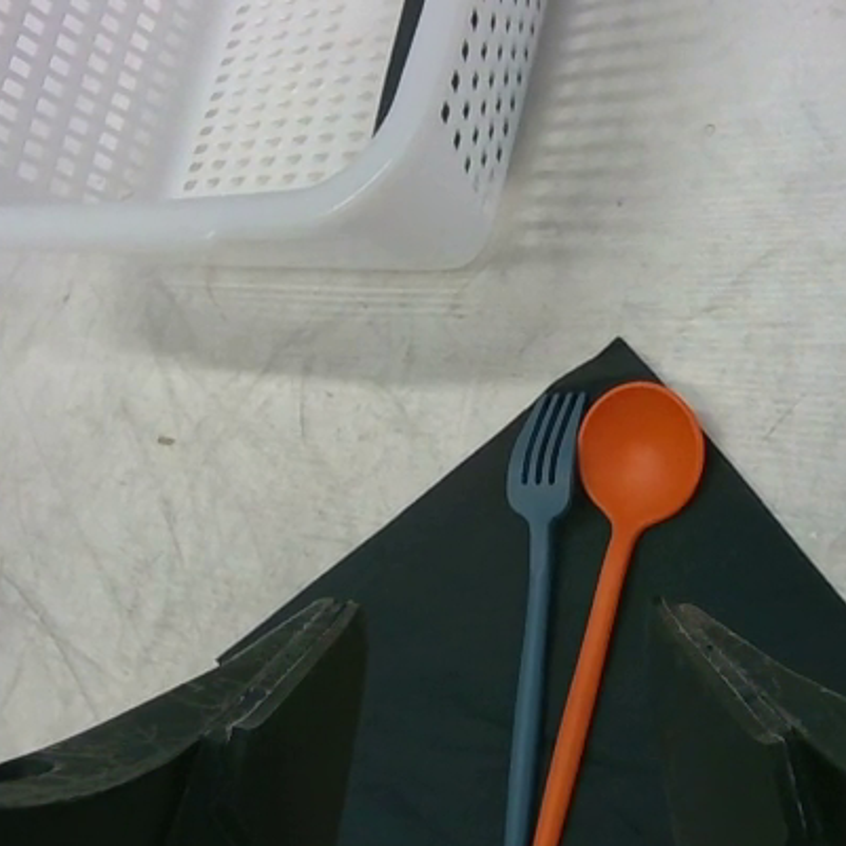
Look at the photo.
Operator: Does pushing the gripper 23 cm ahead make its fingertips undershoot the orange spoon @ 642,444? Write 1 for yes and 0 for no.
Robot: 0
Operator: gripper close to the blue fork @ 543,452: should it move right or left to back off?
Robot: left
Operator: camera fixed. does the orange spoon @ 642,444 move left or right to get centred horizontally?
Robot: left
